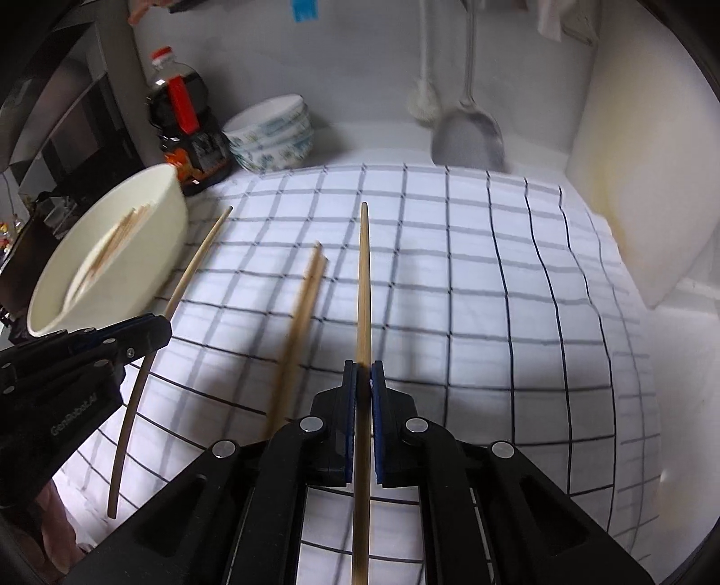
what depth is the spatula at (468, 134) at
26.4 centimeters
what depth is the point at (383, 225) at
26.6 centimeters
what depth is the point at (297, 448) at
6.7 centimeters
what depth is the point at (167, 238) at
23.1 centimeters
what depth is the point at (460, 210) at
26.6 centimeters
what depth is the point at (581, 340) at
17.2 centimeters
